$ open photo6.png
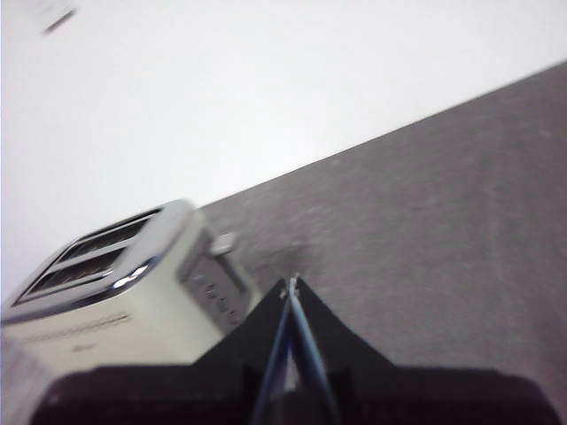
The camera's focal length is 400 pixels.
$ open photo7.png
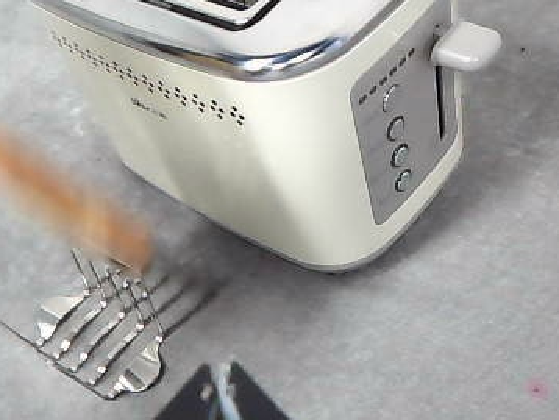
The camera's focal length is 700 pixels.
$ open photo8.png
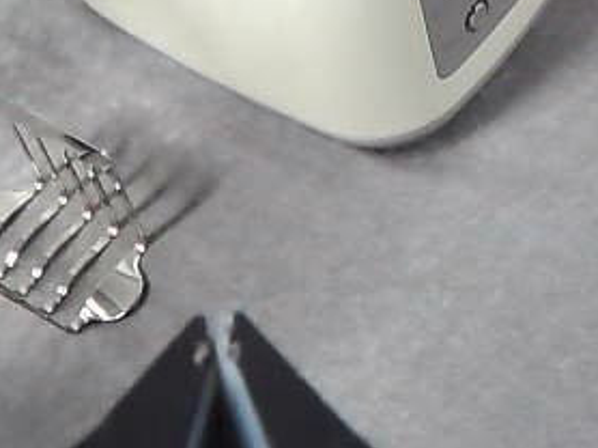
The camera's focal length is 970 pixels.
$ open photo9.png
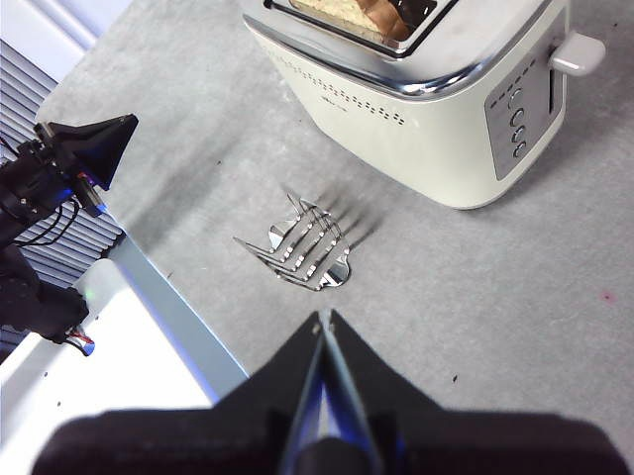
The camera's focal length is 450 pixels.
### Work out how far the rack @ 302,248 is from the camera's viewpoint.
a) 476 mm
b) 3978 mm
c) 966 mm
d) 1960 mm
a

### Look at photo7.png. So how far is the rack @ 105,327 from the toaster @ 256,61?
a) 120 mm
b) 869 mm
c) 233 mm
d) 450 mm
c

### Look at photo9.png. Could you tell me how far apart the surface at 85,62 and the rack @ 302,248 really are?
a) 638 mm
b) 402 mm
a

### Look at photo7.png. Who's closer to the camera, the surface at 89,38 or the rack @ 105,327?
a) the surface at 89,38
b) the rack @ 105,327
a

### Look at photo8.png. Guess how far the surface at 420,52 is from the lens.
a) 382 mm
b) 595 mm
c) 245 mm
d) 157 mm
a

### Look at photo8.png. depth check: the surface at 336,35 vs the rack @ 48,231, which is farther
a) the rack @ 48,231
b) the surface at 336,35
a

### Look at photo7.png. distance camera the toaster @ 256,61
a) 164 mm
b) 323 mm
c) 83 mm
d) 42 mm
b

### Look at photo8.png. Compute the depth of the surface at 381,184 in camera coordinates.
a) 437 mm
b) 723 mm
a

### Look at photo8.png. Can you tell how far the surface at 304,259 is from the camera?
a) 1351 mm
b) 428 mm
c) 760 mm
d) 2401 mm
b

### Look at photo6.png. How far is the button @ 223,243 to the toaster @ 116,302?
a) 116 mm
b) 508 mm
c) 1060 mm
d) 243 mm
a

